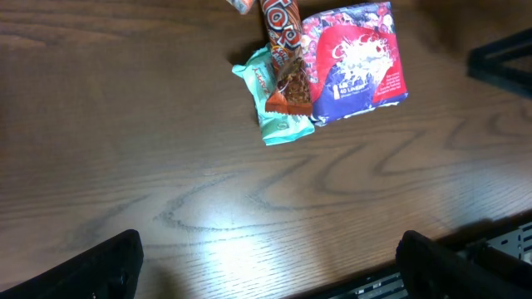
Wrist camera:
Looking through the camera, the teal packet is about 0.32 metres away.
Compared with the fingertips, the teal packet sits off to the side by 0.02 metres to the right.
